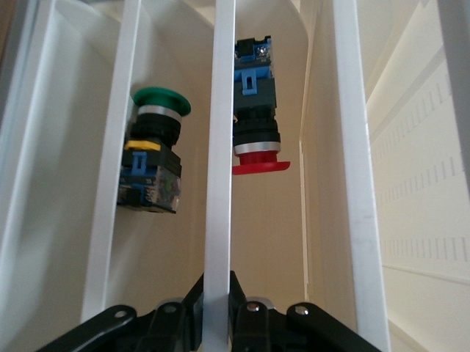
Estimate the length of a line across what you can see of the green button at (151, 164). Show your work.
Real span ≈ 7.5 cm
Edge pixels: (146, 210), (161, 88)
Apparent span = √((161 - 146)² + (210 - 88)²) = 123 px
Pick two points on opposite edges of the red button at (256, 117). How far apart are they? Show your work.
Real span ≈ 7.9 cm
Edge pixels: (249, 38), (261, 172)
Apparent span = √((261 - 249)² + (172 - 38)²) = 135 px
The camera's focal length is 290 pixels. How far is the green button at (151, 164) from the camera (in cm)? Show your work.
Depth = focal length × real span / apparent span = 290 × 7.5 / 123 = 17.7 cm
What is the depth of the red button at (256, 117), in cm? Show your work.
Depth = focal length × real span / apparent span = 290 × 7.9 / 135 = 17.0 cm
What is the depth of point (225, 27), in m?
0.154
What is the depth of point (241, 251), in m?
0.429
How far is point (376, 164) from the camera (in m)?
0.304
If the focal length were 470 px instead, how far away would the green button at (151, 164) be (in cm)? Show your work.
Depth = focal length × real span / apparent span = 470 × 7.5 / 123 = 28.7 cm
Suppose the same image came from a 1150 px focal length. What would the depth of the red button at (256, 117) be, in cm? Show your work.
Depth = focal length × real span / apparent span = 1150 × 7.9 / 135 = 67.3 cm
